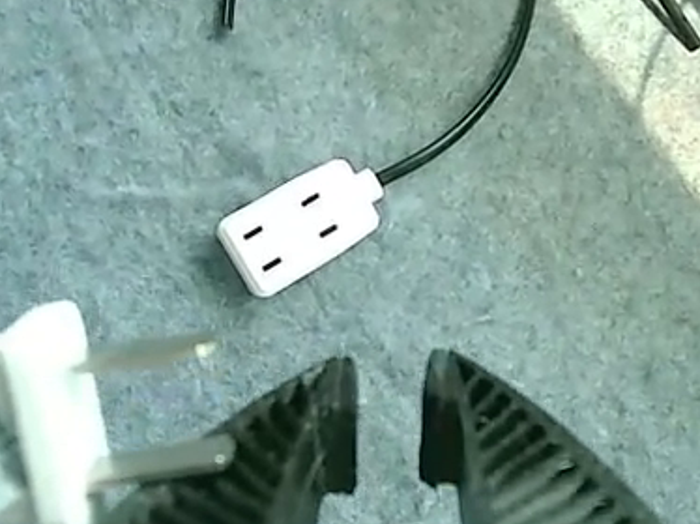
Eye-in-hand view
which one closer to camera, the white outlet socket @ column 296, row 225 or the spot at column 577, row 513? The spot at column 577, row 513 is closest.
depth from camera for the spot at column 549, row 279 312 mm.
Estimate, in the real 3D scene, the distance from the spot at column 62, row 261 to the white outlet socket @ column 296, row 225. Around 78 mm.
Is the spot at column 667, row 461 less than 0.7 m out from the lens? Yes.
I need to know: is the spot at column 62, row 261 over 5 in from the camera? Yes.
